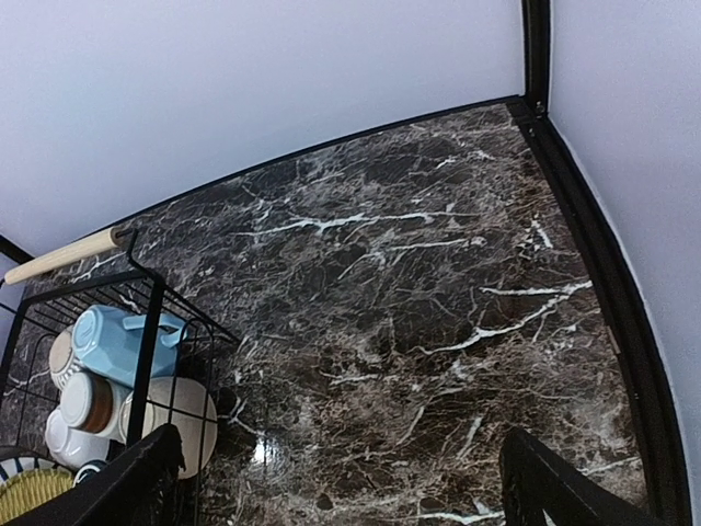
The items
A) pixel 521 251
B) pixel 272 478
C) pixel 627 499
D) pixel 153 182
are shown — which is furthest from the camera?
pixel 153 182

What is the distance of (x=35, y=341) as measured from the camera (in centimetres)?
58.9

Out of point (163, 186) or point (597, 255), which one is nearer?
point (597, 255)

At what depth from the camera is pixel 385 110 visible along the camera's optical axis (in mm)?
521

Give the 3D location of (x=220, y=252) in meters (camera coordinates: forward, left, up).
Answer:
(0.505, 0.167, 0.016)

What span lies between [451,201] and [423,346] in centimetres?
17.4

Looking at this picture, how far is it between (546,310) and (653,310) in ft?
0.44

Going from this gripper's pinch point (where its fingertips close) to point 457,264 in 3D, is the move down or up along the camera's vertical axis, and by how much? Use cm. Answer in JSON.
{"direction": "up", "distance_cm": 5.1}

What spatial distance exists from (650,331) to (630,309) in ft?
0.11

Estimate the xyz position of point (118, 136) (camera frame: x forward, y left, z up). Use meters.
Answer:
(0.514, 0.360, 0.207)

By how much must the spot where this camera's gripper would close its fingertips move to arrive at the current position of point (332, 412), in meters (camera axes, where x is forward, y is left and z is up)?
(0.253, 0.008, -0.092)

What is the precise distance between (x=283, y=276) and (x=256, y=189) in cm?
16.9

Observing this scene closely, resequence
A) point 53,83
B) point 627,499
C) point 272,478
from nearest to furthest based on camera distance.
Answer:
1. point 627,499
2. point 272,478
3. point 53,83

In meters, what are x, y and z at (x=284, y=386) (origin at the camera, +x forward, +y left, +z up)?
(0.376, 0.059, -0.128)

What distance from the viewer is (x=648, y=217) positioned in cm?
28.6

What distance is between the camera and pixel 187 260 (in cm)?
52.3

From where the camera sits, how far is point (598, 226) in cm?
36.0

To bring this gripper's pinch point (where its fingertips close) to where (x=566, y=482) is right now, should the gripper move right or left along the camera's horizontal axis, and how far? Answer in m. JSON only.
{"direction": "right", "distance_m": 0.049}

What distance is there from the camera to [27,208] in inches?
24.48

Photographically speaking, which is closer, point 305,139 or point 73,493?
point 73,493

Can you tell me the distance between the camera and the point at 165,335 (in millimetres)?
400

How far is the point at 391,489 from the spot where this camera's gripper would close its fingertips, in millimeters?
251

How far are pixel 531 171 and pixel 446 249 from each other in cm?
14.9

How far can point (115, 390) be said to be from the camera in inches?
14.14

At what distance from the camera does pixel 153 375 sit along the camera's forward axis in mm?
373

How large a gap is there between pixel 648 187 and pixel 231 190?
0.56 m
